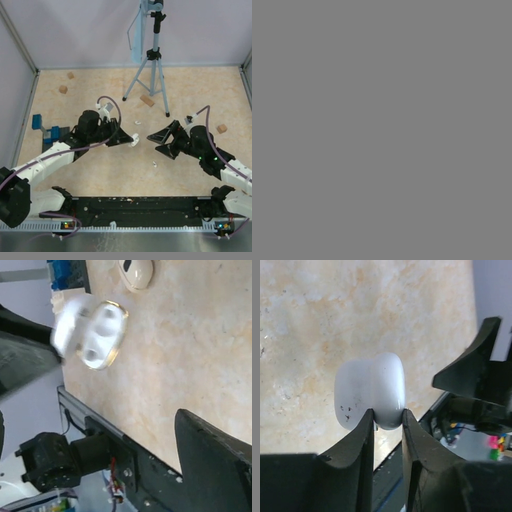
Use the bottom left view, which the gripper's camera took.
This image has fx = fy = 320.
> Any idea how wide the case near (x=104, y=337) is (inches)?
1.8 inches
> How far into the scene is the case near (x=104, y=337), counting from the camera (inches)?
8.3 inches
